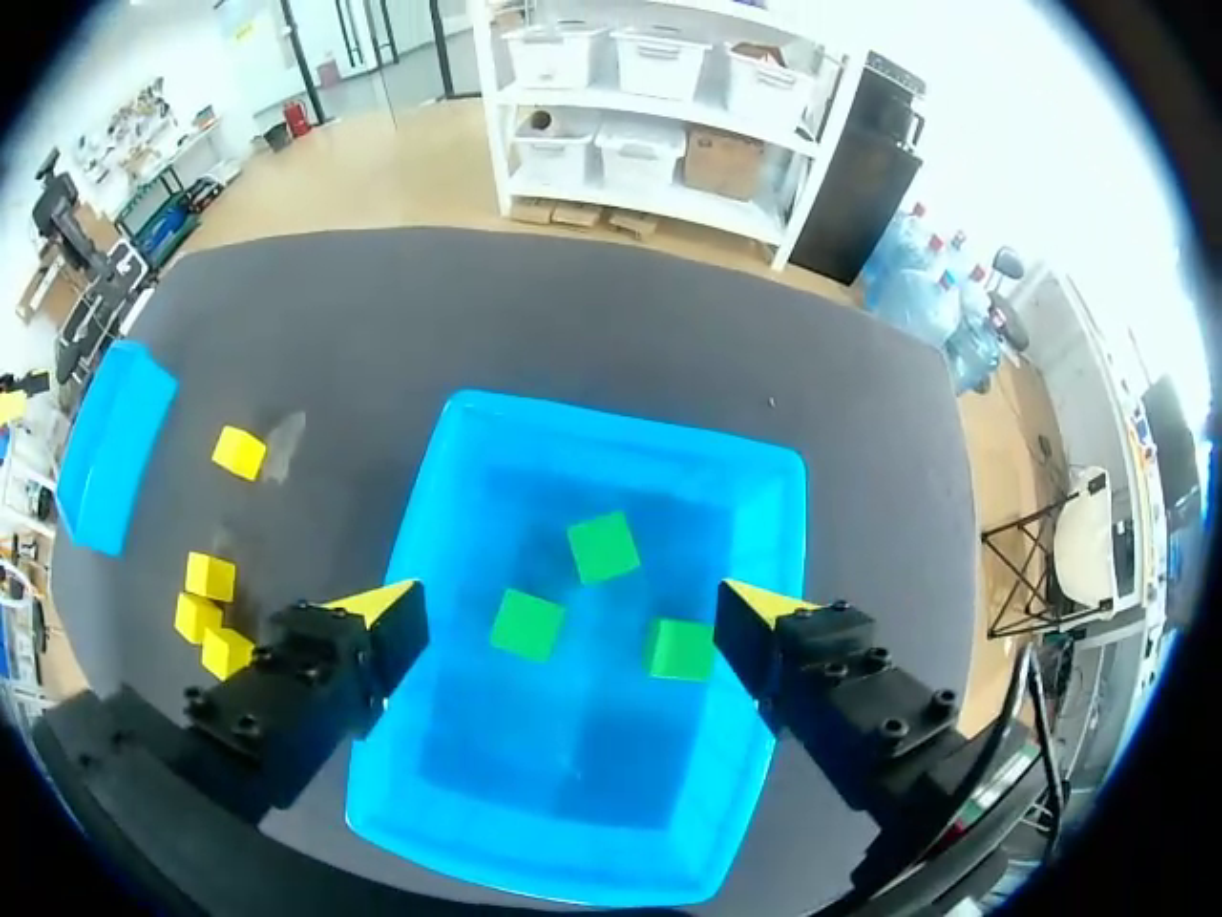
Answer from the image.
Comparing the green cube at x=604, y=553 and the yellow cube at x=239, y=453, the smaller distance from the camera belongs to the green cube.
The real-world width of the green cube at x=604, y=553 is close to 29 mm.
